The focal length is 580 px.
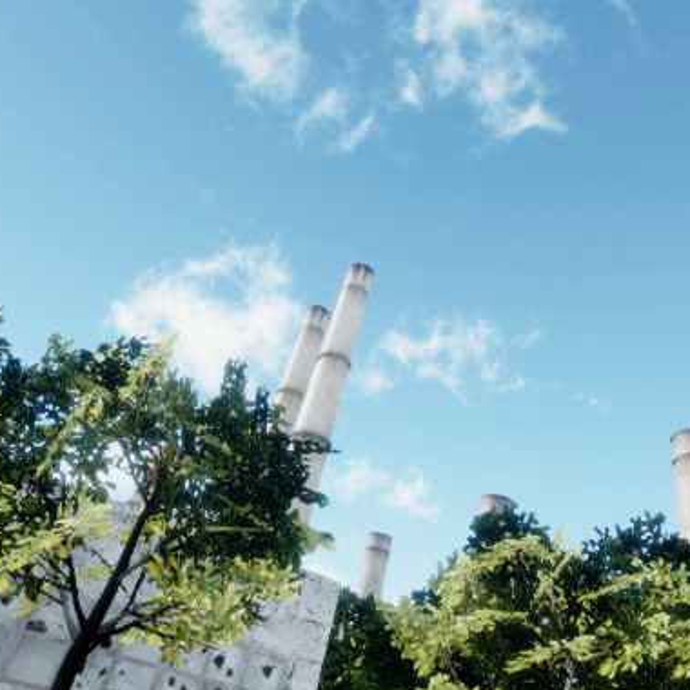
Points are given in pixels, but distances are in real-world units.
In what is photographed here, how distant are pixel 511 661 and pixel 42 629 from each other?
38465mm

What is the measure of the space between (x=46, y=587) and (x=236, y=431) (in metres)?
6.19

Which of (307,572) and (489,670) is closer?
(307,572)

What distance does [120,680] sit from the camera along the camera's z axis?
25.3 meters

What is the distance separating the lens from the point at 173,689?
100 ft

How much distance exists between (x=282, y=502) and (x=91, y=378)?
5.44m

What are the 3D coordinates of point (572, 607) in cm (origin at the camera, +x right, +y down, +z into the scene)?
(363, 424, 873)

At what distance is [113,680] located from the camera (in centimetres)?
2507

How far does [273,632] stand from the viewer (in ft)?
61.9

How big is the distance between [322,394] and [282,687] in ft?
67.2

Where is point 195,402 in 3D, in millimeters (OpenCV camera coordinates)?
(-3104, 1342, 12384)

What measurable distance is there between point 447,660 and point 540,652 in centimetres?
336

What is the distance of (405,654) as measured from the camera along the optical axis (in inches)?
463

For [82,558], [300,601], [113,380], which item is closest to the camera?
[113,380]

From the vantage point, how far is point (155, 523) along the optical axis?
47.4ft

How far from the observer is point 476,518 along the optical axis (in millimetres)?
10940

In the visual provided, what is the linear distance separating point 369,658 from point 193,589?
14067 mm

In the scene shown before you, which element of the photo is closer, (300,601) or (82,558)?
(82,558)

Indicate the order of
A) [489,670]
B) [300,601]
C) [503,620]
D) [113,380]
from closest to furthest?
[503,620]
[113,380]
[300,601]
[489,670]

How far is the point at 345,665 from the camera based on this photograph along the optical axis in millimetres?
29712

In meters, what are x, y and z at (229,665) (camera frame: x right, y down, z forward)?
(-5.10, 14.65, 25.53)

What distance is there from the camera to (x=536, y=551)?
9.06 m

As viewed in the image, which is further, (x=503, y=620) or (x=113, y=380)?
(x=113, y=380)
